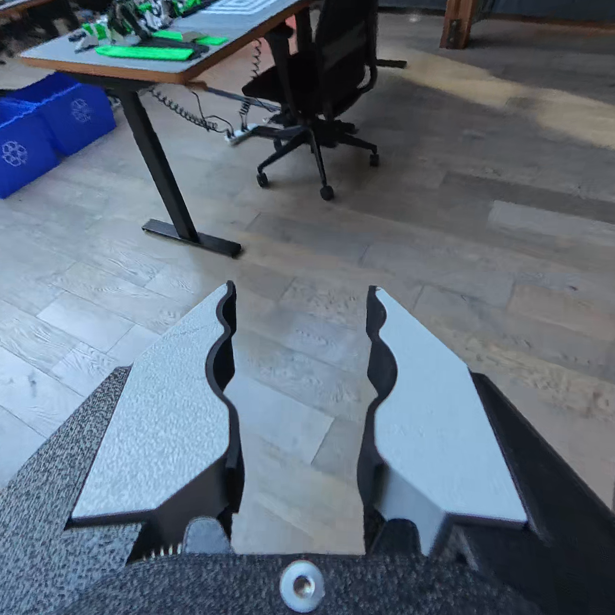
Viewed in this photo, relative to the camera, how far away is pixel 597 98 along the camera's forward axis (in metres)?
2.422

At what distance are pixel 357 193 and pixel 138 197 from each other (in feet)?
4.091

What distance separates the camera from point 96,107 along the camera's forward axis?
265.7cm

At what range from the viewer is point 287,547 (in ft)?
3.215

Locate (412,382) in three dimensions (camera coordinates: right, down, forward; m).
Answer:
(0.025, 0.018, 0.089)

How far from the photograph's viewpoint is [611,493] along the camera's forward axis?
100.2 centimetres

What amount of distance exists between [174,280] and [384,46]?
9.815 ft

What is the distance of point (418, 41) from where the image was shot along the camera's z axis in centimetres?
336.8

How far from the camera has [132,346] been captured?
4.822 ft

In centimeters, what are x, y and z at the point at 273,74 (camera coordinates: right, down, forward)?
(-17.1, -115.0, 191.2)

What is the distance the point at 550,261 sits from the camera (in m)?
1.569

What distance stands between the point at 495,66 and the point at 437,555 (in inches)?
142.34

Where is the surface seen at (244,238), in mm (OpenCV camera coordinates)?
(-309, -334, 1844)

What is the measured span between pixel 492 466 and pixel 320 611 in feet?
0.134

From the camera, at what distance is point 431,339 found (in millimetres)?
103

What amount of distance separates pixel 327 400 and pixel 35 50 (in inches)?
63.62

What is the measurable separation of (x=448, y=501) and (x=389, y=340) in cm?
4.7

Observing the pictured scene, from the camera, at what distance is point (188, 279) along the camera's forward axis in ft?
5.549
